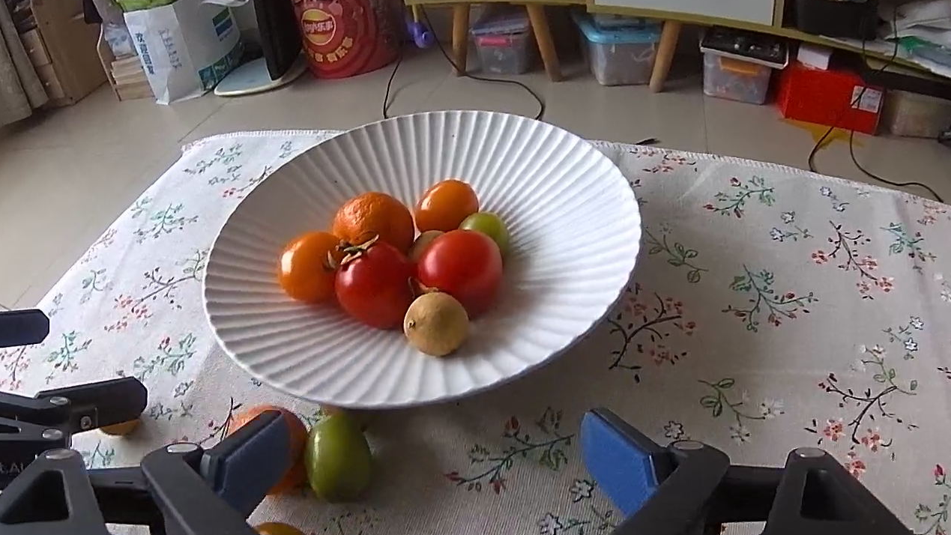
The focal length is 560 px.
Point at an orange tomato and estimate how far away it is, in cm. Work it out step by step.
Location: (446, 203)
Opposite edges: (419, 230), (469, 185)
Apparent span = sqrt((469 - 419)^2 + (230 - 185)^2) = 67 px
Real span: about 3.4 cm
Depth = focal length * real span / apparent span = 560 * 3.4 / 67 = 28.4 cm
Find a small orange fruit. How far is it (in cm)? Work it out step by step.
Location: (375, 213)
Opposite edges: (335, 214), (414, 226)
Apparent span = sqrt((414 - 335)^2 + (226 - 214)^2) = 80 px
Real span: about 3.9 cm
Depth = focal length * real span / apparent span = 560 * 3.9 / 80 = 27.3 cm
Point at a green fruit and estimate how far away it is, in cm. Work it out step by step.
Location: (337, 457)
Opposite edges: (323, 418), (351, 500)
Apparent span = sqrt((351 - 323)^2 + (500 - 418)^2) = 87 px
Real span: about 3.3 cm
Depth = focal length * real span / apparent span = 560 * 3.3 / 87 = 21.2 cm
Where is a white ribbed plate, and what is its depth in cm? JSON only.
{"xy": [566, 207], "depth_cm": 27.0}
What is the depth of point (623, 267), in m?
0.216
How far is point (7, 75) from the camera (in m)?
1.494
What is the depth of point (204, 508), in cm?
7.1
